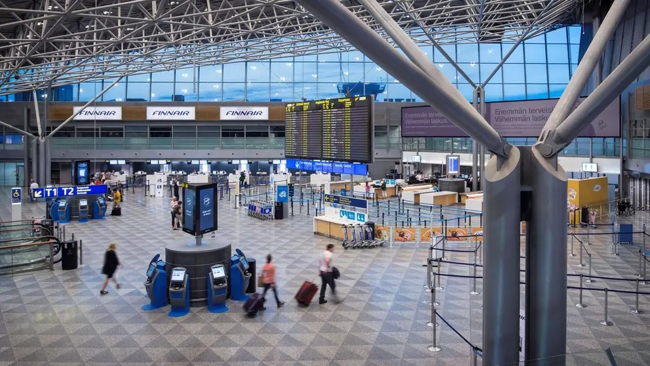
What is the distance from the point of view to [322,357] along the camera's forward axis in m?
8.13

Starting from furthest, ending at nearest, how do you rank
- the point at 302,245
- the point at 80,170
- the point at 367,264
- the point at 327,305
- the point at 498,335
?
the point at 80,170 > the point at 302,245 > the point at 367,264 > the point at 327,305 > the point at 498,335

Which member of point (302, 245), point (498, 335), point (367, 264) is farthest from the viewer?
point (302, 245)

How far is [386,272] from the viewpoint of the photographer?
1344 centimetres

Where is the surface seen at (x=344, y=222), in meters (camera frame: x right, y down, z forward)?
(0.70, 1.41, 18.22)

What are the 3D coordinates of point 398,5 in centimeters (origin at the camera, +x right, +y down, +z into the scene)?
(390, -938, 2672)

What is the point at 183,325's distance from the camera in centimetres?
970

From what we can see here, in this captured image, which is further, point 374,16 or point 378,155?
point 378,155

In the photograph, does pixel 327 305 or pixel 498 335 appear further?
pixel 327 305

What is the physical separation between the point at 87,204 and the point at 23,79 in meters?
23.7

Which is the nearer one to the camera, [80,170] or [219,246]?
[219,246]

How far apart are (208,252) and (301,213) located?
14228mm

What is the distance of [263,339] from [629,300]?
7.84 metres

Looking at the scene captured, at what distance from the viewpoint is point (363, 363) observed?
310 inches

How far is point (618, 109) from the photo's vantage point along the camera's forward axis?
2498 cm

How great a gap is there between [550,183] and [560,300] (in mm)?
1252

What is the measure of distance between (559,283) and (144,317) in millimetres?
7920

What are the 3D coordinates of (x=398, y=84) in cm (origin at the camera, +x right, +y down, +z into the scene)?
(679, -902, 4653)

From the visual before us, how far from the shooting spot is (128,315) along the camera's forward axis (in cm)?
1021

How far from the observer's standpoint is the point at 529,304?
5465 millimetres

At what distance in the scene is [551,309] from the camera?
17.4 feet

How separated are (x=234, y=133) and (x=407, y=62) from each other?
41219 millimetres

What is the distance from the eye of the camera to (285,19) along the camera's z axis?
28375mm
